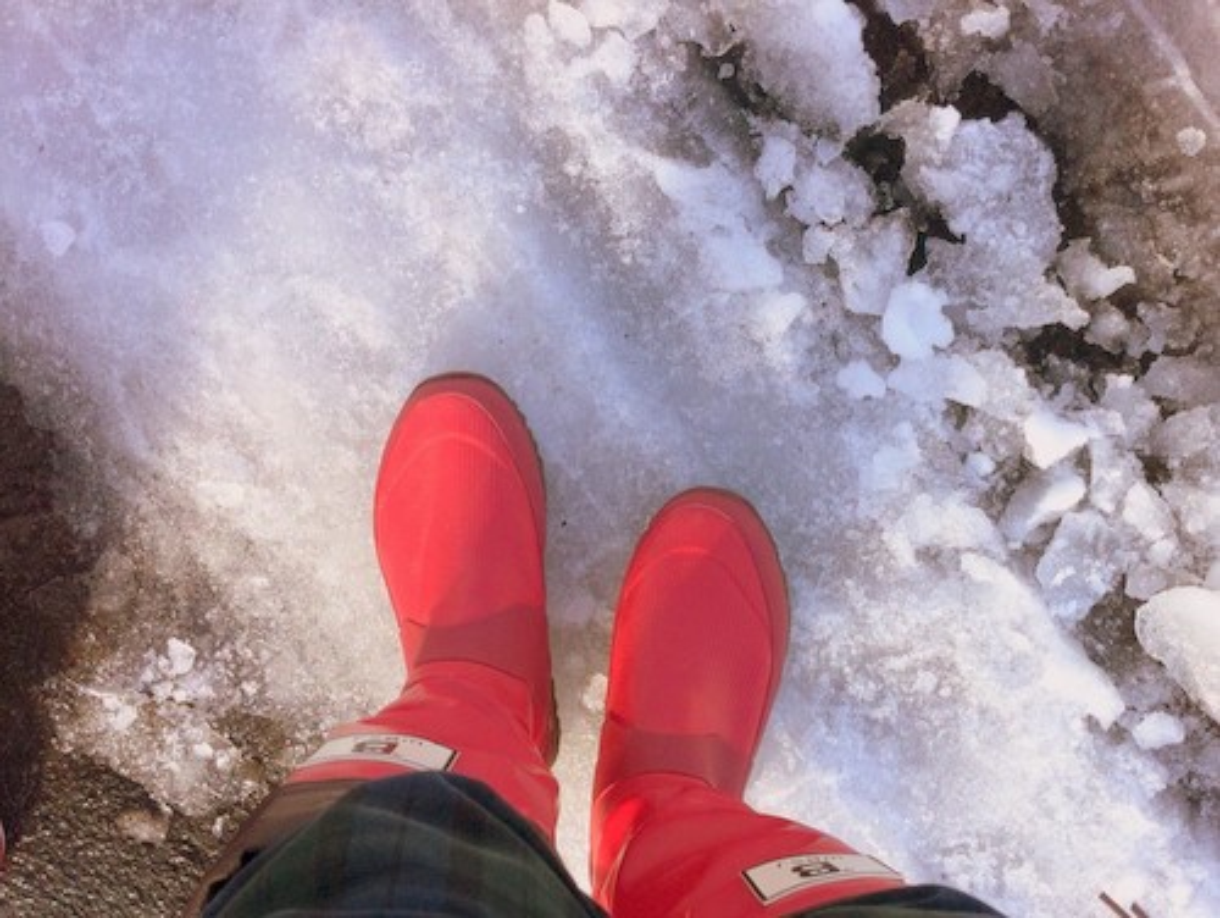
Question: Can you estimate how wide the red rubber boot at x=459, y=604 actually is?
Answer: 89 mm

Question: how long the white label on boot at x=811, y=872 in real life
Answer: 77 mm

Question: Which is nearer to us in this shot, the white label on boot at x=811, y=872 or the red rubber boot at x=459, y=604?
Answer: the white label on boot

